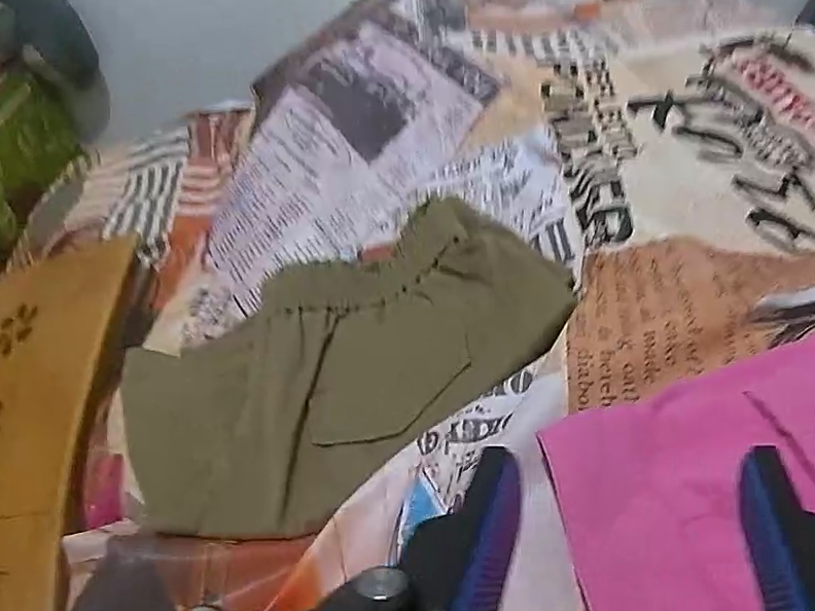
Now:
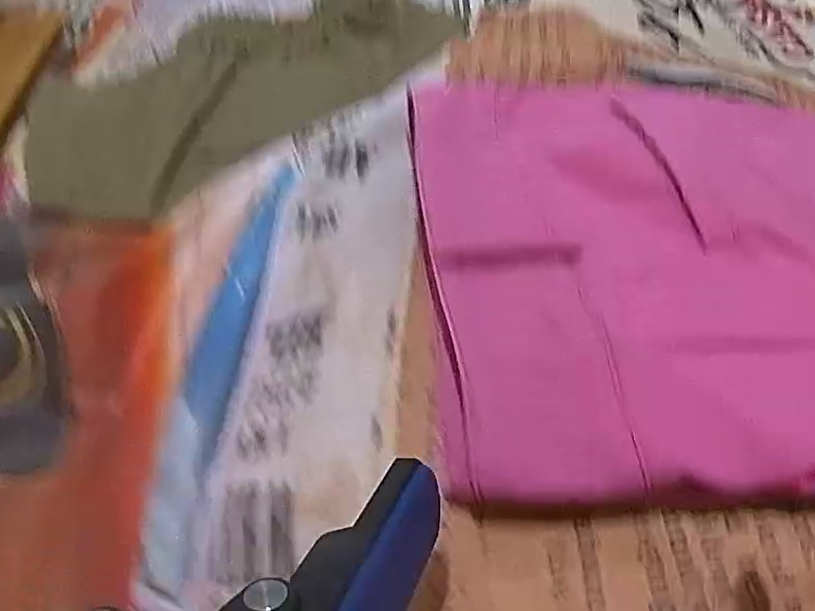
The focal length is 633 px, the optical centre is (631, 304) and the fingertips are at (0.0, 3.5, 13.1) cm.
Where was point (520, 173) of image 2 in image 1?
[677, 528]
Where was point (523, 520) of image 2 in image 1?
out of view
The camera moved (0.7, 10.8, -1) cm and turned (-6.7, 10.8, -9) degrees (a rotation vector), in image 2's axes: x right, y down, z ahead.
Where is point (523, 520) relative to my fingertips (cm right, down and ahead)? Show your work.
Match in image 1: out of view, so can't triangulate
Depth: about 16.2 cm
Right of the camera: about -2.9 cm
Down from the camera: about 5.8 cm
From the fingertips = (right, down, depth) - fingertips = (-2.9, 5.8, 16.2) - (0.0, 3.5, 13.1) = (-2.9, 2.3, 3.1) cm
Between the fingers? no
